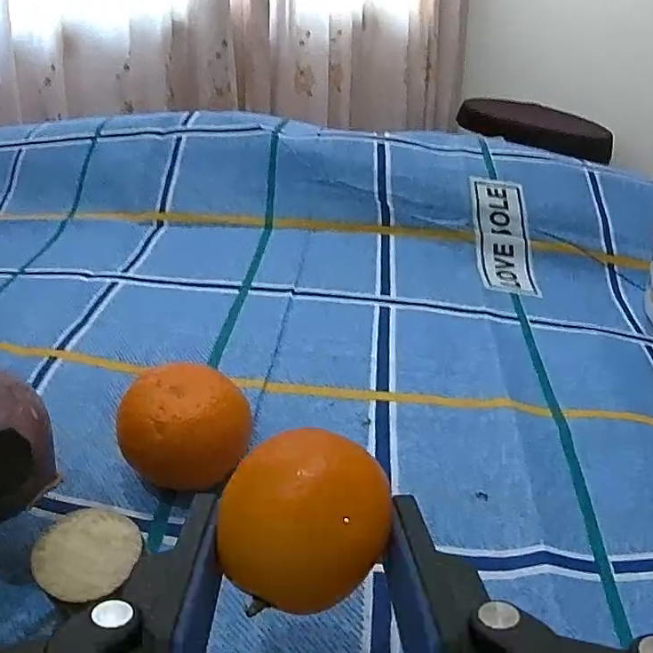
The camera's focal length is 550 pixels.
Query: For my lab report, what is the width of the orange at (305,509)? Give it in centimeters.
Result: 3.4cm
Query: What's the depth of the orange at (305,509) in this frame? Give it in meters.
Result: 0.100m
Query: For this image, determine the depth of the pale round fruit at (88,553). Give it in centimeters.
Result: 13.5cm
